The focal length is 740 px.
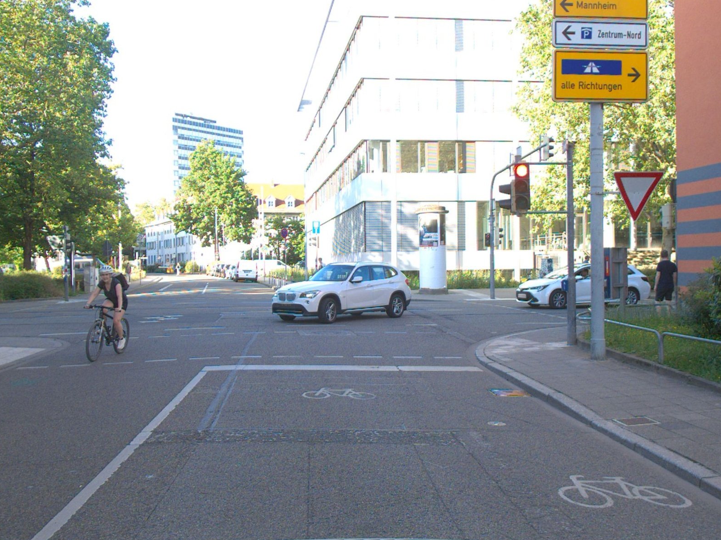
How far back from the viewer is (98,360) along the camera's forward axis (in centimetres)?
1274

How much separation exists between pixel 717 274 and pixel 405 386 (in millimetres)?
4323

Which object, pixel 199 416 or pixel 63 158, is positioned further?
pixel 63 158

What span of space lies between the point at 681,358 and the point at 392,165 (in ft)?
112

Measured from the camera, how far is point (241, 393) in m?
9.01

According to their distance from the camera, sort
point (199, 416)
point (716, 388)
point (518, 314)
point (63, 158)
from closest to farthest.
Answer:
point (199, 416) < point (716, 388) < point (518, 314) < point (63, 158)

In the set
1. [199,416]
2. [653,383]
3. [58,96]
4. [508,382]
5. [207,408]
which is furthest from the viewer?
[58,96]

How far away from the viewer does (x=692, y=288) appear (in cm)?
1159

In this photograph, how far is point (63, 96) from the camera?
31707 millimetres

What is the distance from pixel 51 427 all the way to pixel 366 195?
40.2 m

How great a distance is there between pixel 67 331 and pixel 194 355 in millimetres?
7103

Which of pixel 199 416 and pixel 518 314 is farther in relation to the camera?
pixel 518 314

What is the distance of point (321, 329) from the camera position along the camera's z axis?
17.3 m

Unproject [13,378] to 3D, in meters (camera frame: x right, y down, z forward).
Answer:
(-5.31, 1.58, 11.17)

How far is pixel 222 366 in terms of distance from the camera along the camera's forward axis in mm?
11292

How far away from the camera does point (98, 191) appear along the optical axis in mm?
44147

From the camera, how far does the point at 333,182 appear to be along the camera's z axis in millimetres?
64336

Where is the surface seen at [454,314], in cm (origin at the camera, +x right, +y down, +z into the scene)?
(282, 127, 2227)

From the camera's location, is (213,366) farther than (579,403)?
Yes

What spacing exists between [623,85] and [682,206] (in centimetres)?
714

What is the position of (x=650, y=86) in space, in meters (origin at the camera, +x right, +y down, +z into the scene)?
(4.41, -2.66, 11.29)

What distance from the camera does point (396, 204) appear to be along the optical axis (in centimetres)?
4335

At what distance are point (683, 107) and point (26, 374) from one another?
48.8ft
